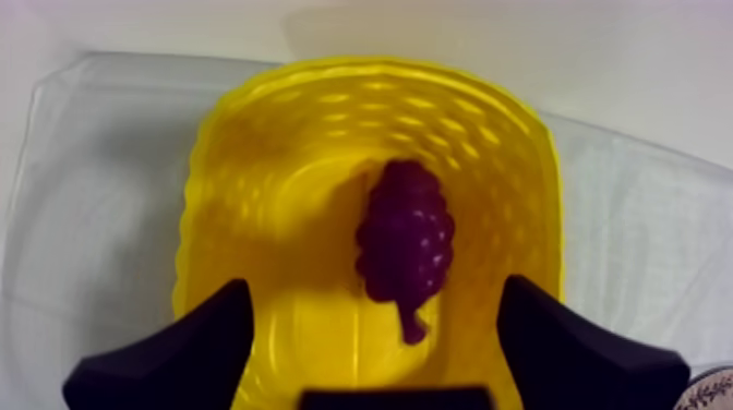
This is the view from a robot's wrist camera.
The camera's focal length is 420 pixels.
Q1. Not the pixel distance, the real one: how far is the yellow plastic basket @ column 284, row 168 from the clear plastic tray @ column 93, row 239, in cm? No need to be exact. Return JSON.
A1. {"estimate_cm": 18}

